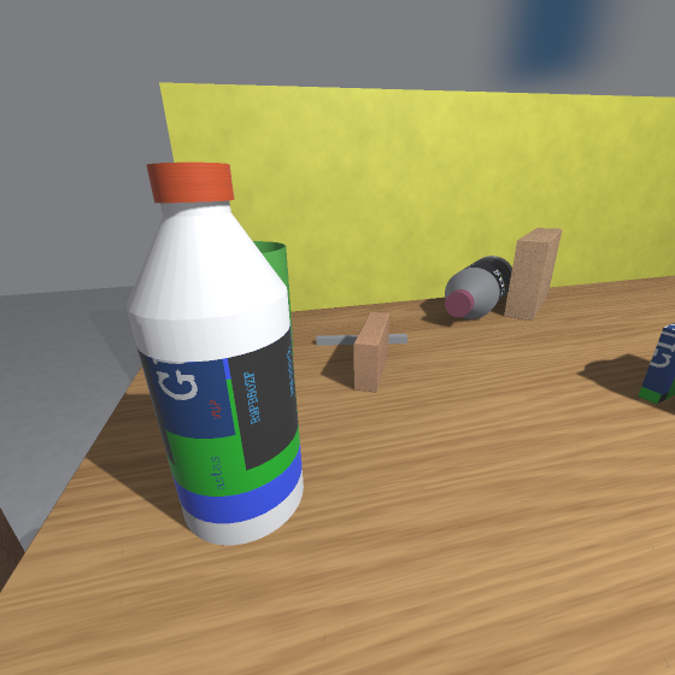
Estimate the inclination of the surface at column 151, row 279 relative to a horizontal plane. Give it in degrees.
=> 58
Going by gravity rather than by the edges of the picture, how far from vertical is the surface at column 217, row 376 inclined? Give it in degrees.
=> 0
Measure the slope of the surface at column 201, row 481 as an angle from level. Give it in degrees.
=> 90
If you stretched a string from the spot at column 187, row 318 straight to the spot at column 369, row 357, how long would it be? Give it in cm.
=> 17.8
